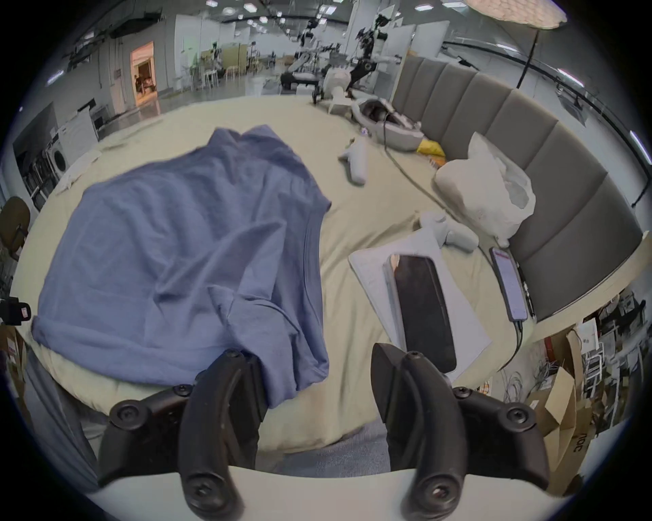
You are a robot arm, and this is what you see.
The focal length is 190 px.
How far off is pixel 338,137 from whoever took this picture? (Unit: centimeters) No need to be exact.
~44 cm
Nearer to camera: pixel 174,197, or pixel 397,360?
pixel 397,360
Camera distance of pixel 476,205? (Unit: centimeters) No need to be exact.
~32 cm
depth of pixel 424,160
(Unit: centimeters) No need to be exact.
~47 cm
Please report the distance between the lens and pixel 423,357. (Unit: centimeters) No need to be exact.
~8 cm
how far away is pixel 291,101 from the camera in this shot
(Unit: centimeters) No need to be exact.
~62 cm
